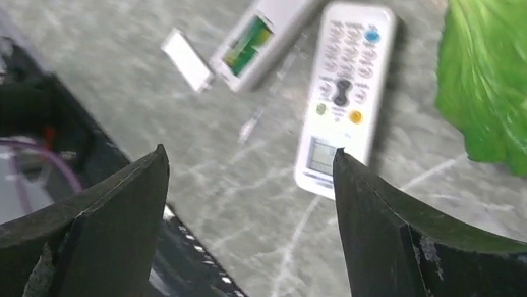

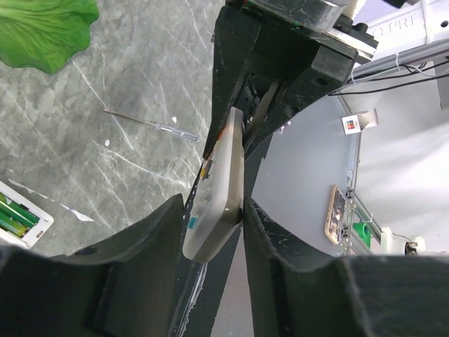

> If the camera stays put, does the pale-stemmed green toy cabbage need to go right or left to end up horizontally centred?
right
